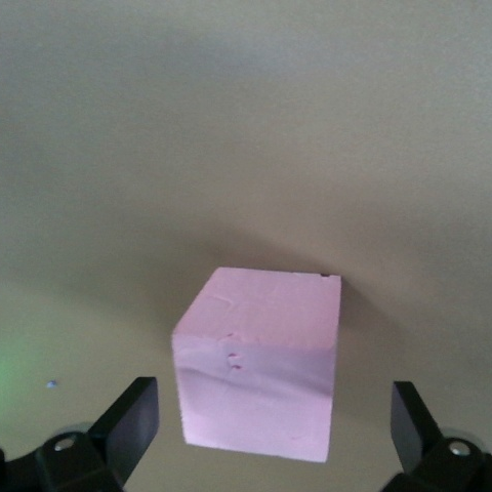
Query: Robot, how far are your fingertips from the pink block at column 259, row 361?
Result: ~2.9 centimetres.
